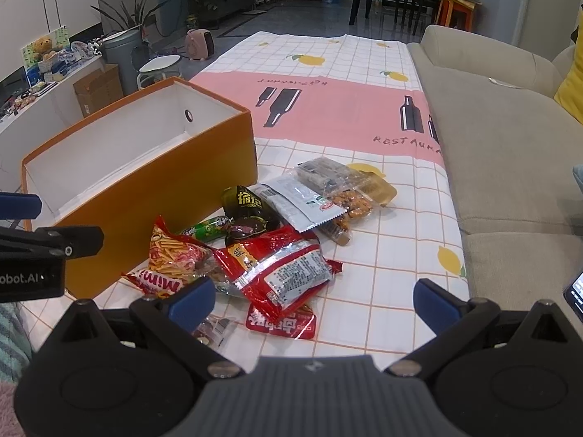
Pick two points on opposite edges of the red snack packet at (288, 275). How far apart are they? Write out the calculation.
Real size ≈ 7.8 cm
Endpoints: (254, 237), (308, 297)
Apparent size = √((308 − 254)² + (297 − 237)²) = 81 px
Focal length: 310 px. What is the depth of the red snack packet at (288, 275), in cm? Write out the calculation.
Distance from the camera = focal length × real size / apparent size = 310 × 7.8 / 81 = 29.9 cm
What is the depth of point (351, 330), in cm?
28.5
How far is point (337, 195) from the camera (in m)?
0.38
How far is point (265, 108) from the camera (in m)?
0.59
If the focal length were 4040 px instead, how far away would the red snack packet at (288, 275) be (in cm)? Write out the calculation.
Distance from the camera = focal length × real size / apparent size = 4040 × 7.8 / 81 = 389.0 cm
